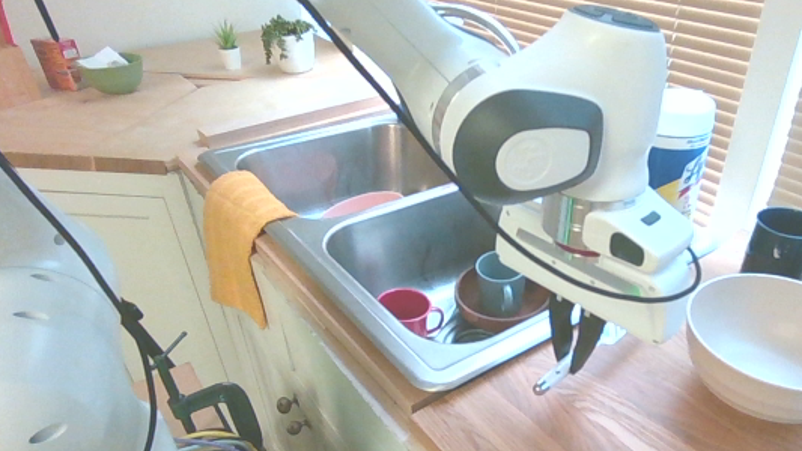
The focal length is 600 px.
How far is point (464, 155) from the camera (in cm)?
40.4
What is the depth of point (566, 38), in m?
0.405
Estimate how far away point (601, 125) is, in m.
0.414
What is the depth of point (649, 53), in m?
0.410
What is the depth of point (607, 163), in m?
0.449
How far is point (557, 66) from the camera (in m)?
0.401
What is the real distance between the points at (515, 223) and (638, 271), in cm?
14.4
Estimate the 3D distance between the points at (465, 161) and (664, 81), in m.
0.159
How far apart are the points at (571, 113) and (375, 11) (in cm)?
16.3
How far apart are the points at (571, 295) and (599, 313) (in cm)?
3.1
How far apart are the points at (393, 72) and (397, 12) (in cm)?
4.7
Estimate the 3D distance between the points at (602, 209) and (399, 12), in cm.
21.3
